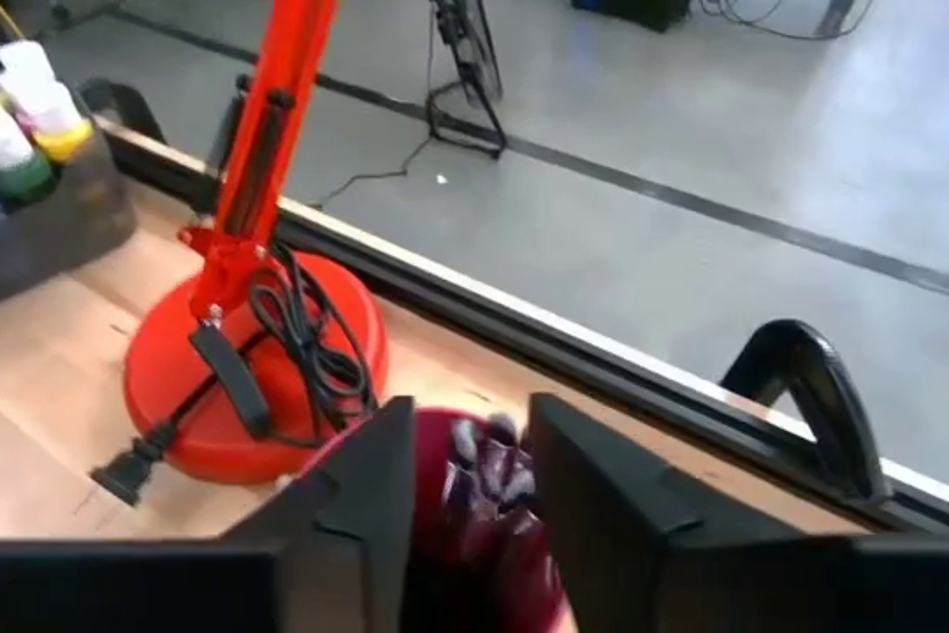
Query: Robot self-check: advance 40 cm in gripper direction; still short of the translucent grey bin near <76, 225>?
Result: no
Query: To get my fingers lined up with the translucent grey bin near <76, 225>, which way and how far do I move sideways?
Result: left 0.244 m
